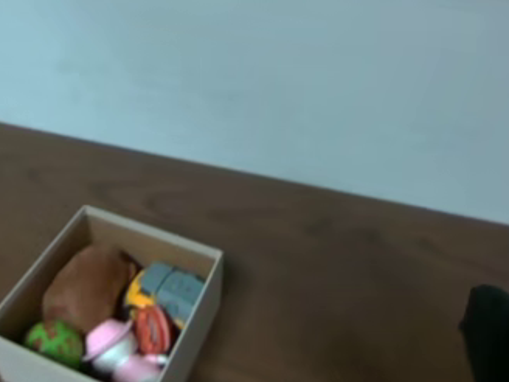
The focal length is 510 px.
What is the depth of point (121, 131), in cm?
85.7
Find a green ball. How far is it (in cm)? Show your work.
Pixel: (53, 339)
Opposite edges: (31, 328), (83, 354)
Size in pixels = √((83 - 31)² + (354 - 328)²) = 58 px
Real size ≈ 6.1 cm
Depth = focal length · real size / size in pixels = 510 · 6.1 / 58 = 53.6 cm
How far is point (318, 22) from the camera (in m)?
0.651
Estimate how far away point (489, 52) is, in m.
0.617
